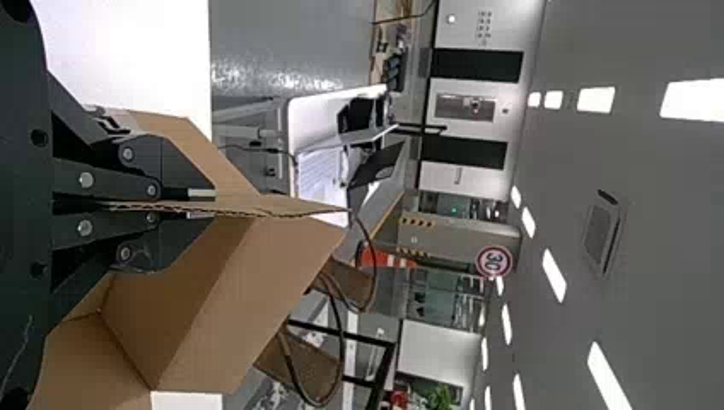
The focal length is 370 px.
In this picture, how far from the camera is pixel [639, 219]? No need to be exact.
Approximately 312 cm.
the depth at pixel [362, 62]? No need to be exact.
Approximately 397 cm.
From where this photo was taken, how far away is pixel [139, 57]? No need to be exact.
Approximately 41 cm.
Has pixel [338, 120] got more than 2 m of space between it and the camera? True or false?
False.
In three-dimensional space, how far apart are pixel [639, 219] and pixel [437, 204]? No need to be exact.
Approximately 717 cm.
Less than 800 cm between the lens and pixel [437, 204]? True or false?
False.
